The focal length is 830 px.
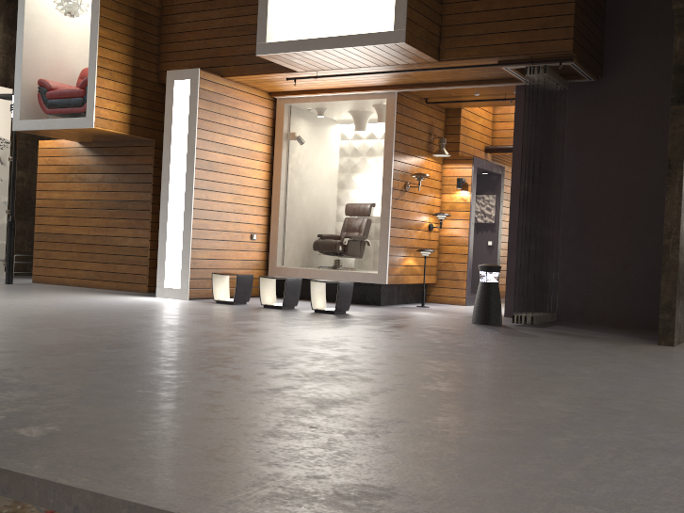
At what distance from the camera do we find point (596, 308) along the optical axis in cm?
1028

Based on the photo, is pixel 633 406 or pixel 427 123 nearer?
pixel 633 406

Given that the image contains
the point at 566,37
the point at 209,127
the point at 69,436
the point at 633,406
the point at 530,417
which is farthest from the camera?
the point at 209,127

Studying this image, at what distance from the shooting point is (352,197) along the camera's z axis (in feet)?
45.3

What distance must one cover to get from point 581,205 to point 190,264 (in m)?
5.13

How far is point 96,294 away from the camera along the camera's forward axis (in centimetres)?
1146

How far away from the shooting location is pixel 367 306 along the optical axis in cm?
1166

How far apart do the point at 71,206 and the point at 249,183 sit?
9.71 feet

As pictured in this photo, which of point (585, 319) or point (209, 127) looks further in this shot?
point (209, 127)

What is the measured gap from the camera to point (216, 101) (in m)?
11.5

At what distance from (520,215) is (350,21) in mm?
3811

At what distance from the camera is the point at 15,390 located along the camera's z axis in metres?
4.14

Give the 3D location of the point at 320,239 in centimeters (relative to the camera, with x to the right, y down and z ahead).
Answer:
(-33, -26, 1305)

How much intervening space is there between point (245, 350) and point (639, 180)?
607 centimetres

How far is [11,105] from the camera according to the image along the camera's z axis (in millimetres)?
12651

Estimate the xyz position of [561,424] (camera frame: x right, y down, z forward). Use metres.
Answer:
(1.03, 0.79, 3.88)

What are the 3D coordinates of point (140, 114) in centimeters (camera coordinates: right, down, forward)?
(-284, -201, 1188)

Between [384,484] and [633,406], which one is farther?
[633,406]

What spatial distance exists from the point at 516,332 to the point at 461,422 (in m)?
4.95

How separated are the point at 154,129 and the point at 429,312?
15.7 ft

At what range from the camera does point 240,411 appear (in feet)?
12.6

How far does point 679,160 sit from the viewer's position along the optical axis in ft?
26.0

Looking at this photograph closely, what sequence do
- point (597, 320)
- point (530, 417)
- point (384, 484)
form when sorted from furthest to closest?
point (597, 320)
point (530, 417)
point (384, 484)
